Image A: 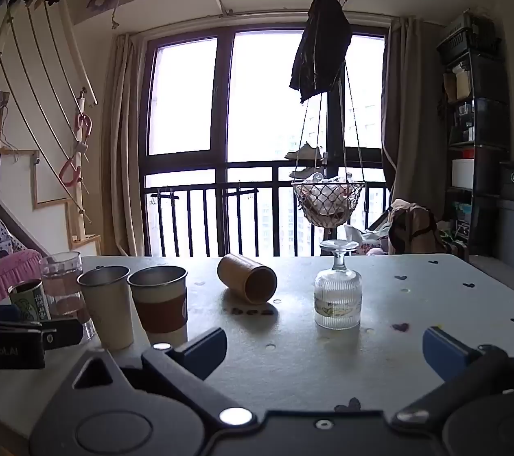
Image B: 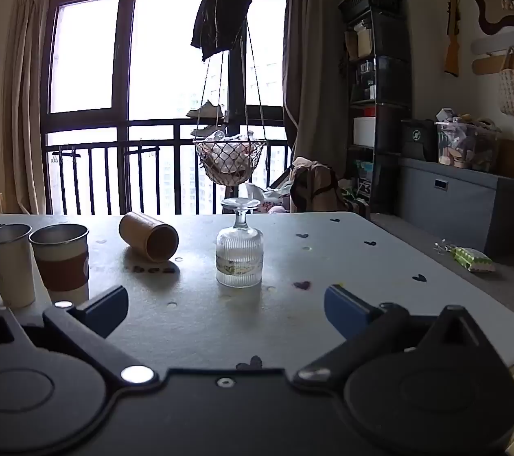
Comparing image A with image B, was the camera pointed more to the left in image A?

yes

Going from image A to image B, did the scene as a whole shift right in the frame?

no

